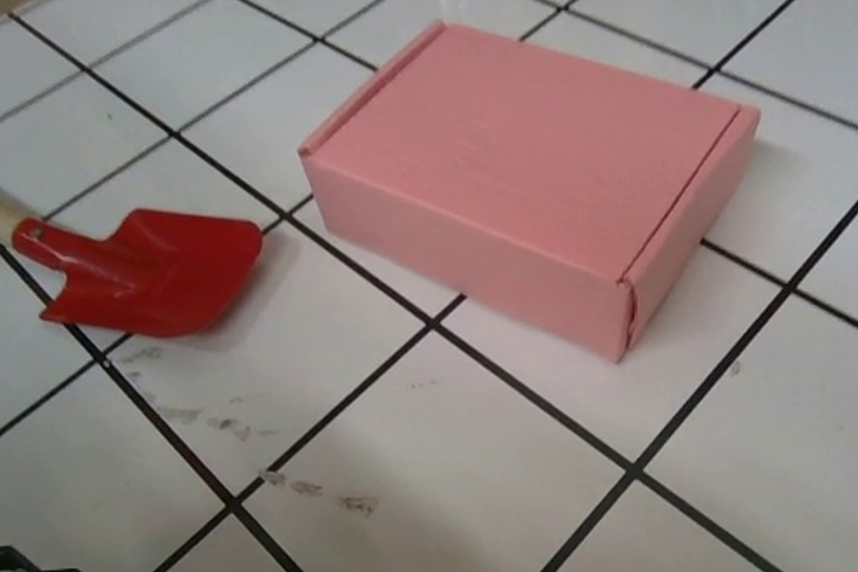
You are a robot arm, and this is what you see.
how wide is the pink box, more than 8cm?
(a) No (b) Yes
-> (b)
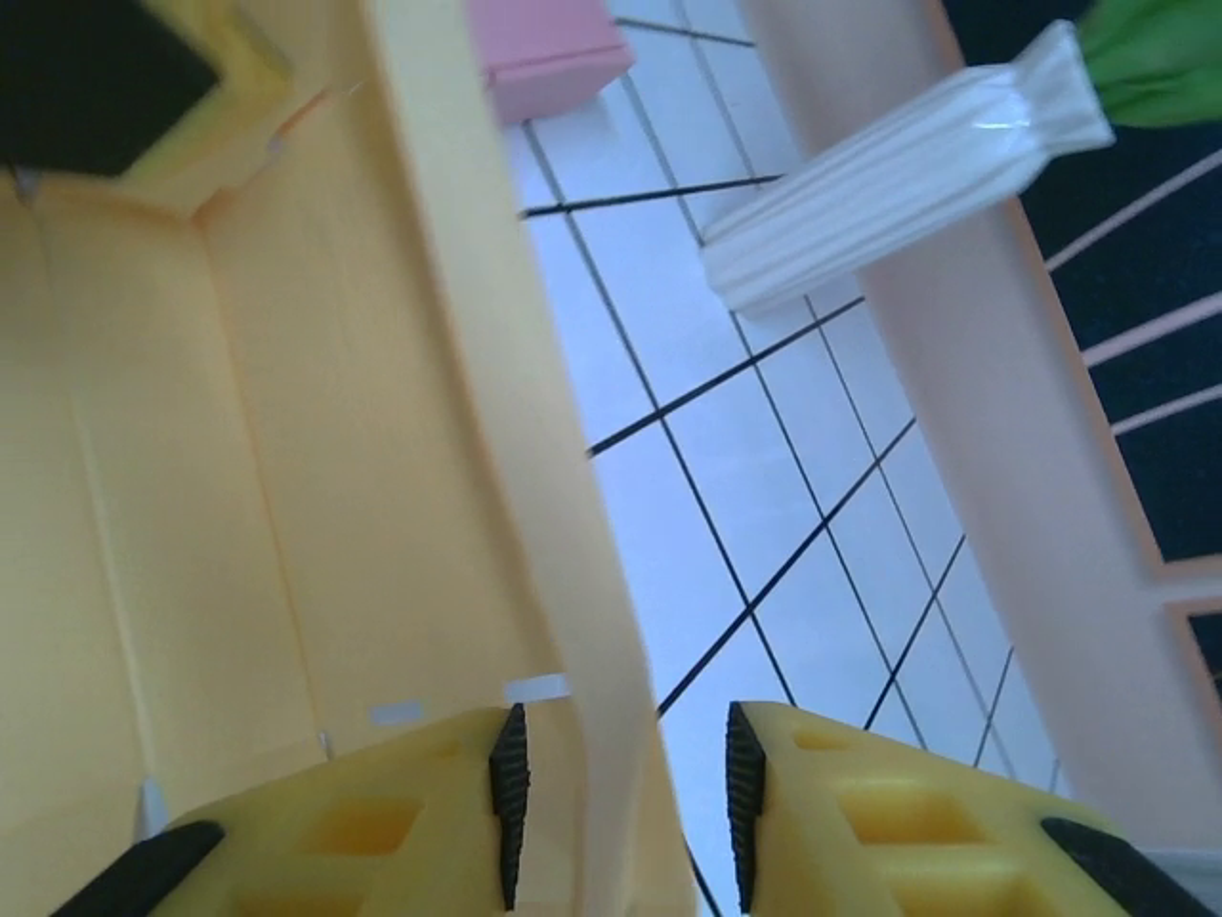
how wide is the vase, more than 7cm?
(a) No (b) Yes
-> (a)
